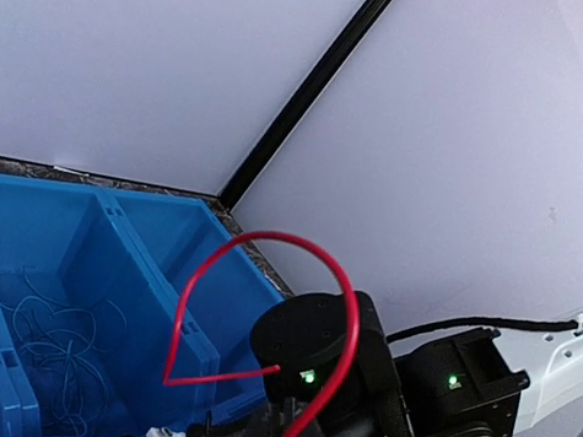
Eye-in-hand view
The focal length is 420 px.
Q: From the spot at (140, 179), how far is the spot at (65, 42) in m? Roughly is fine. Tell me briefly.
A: roughly 0.31 metres
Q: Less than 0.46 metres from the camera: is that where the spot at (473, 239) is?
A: no
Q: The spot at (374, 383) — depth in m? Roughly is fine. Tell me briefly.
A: Around 0.21 metres.
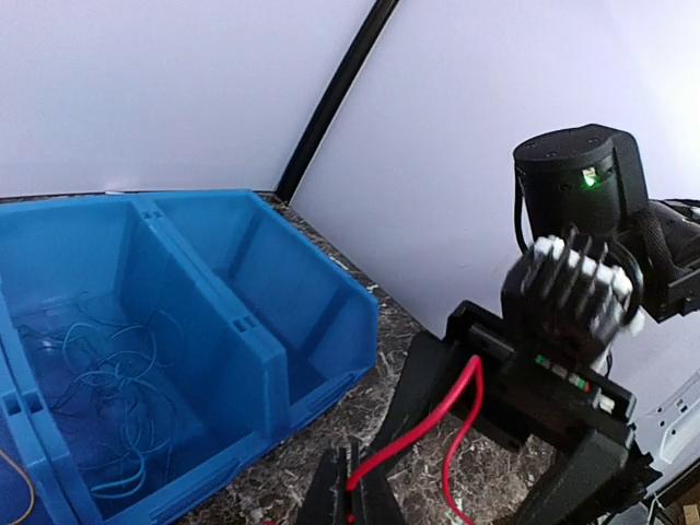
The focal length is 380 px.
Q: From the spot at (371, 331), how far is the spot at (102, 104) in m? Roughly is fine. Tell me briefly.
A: roughly 0.45 metres
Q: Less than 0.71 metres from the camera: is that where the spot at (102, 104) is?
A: yes
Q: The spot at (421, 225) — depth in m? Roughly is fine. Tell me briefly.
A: Around 0.67 metres.
